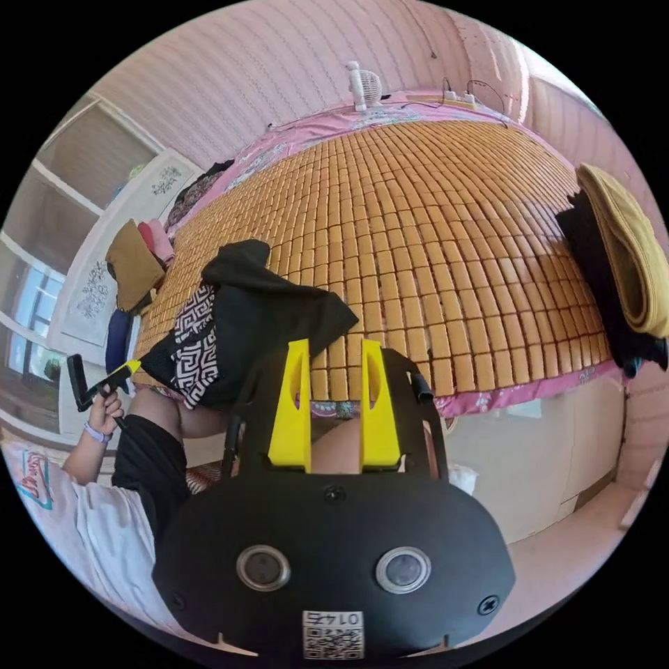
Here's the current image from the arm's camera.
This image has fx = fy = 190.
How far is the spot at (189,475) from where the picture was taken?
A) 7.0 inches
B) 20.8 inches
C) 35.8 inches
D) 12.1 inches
D
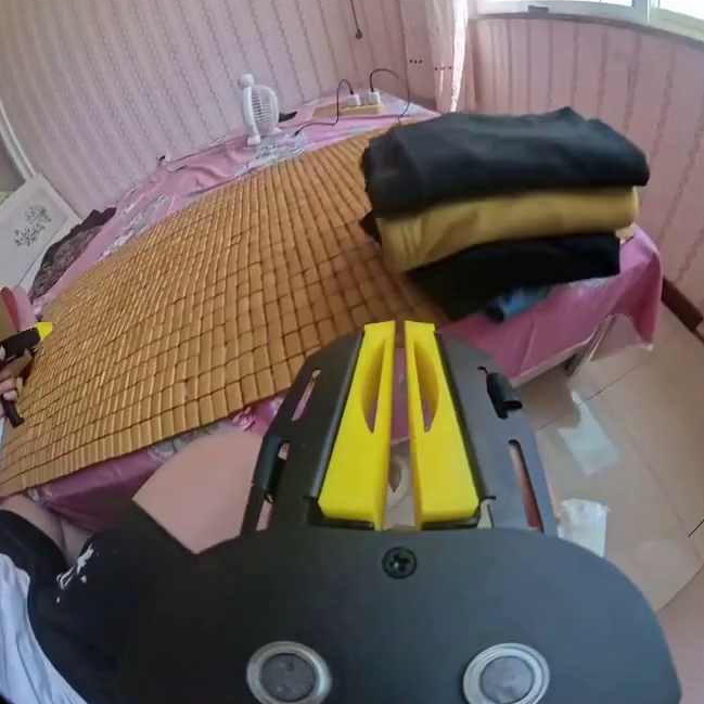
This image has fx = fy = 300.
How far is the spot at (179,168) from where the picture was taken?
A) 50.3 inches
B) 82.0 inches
A
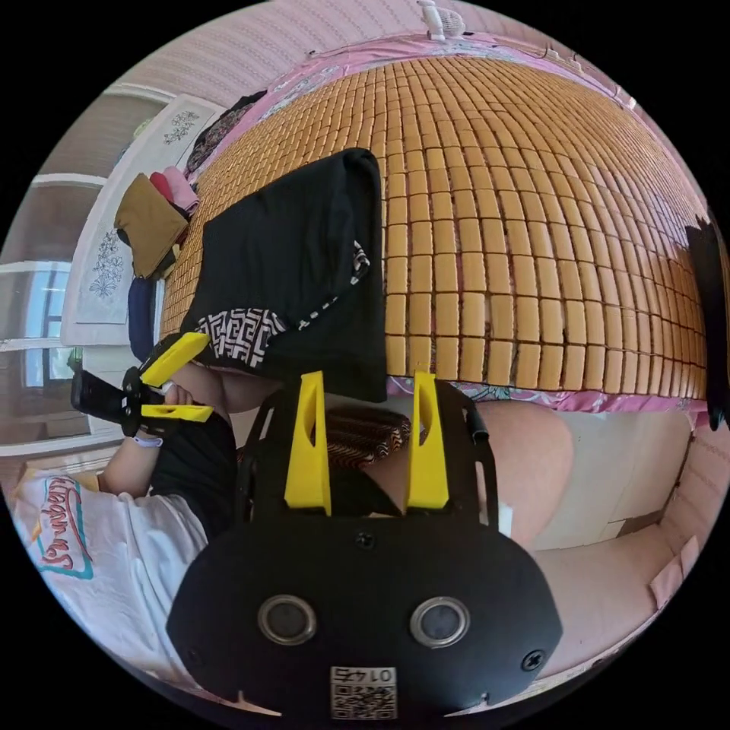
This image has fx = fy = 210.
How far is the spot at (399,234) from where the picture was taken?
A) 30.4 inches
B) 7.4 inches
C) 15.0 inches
B
